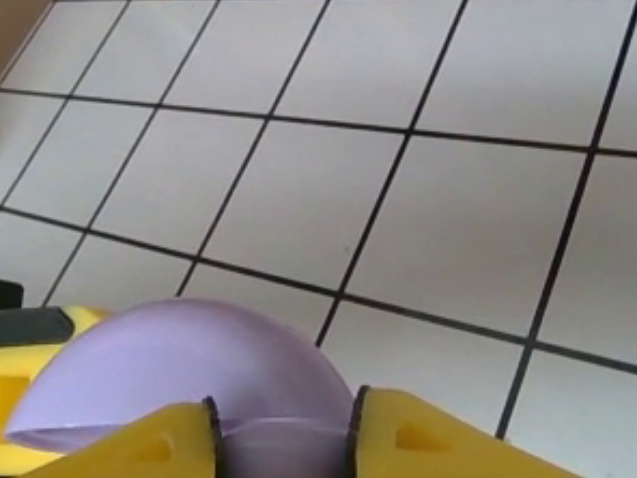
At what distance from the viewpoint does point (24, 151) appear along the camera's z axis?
629 millimetres

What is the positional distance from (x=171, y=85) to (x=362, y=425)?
529 mm

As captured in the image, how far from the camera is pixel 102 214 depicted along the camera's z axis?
550 mm

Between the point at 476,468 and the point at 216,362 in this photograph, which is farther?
the point at 216,362

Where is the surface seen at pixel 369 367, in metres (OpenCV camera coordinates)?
(0.023, 0.059, 0.408)

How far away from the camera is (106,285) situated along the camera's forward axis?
0.516m

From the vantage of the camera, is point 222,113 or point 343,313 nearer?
point 343,313

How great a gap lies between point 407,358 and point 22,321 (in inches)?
11.04

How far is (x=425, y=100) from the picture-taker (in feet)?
1.561

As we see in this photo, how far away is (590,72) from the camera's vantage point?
43.2cm

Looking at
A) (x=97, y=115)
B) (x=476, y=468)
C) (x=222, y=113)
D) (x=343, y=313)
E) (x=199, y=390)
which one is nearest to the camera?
(x=476, y=468)

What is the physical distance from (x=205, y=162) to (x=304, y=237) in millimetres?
103

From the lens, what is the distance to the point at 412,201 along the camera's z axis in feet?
1.456

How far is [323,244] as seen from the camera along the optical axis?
0.456m

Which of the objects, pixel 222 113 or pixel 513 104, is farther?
pixel 222 113

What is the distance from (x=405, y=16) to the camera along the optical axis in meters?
0.513

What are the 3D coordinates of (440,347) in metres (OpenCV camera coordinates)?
(0.054, 0.048, 0.397)

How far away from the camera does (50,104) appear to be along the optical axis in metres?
0.644

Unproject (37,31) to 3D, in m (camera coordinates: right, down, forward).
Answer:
(-0.246, -0.181, 0.716)

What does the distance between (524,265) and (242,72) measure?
248 millimetres

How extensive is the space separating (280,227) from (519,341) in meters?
0.152

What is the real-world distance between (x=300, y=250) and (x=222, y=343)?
0.357 metres

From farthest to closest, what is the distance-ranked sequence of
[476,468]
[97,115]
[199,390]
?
1. [97,115]
2. [199,390]
3. [476,468]
